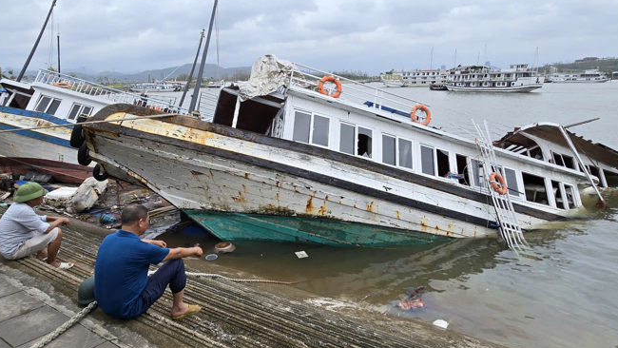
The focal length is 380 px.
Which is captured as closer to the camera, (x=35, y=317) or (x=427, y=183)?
(x=35, y=317)

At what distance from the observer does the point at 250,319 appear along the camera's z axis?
4.04m

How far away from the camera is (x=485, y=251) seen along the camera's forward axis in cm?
971

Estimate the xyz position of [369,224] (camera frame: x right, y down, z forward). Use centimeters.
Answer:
(140, 120, 891)

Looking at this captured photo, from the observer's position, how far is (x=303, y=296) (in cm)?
714

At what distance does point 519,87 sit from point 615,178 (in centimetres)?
6309

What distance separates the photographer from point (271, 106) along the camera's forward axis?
31.0 feet

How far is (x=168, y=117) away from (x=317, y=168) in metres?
3.40

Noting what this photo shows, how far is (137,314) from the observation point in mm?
3522

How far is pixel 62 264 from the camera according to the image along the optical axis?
4923 millimetres

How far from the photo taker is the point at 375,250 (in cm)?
932

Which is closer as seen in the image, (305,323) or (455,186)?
(305,323)

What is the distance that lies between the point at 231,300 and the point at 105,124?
5285 mm

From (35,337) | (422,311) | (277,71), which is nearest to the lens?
(35,337)

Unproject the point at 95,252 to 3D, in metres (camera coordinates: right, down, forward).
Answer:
(-3.52, 1.29, 6.04)

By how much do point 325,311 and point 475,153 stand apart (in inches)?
268

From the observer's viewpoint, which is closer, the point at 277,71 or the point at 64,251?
the point at 64,251

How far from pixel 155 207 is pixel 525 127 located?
11808mm

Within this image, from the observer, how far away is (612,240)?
35.5ft

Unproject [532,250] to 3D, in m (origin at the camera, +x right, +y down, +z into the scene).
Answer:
(5.71, 1.96, 9.90)

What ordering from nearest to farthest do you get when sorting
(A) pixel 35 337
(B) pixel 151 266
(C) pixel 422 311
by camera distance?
(A) pixel 35 337 < (B) pixel 151 266 < (C) pixel 422 311

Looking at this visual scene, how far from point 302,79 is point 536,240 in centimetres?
769

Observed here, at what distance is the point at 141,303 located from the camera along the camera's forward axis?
3.52 m
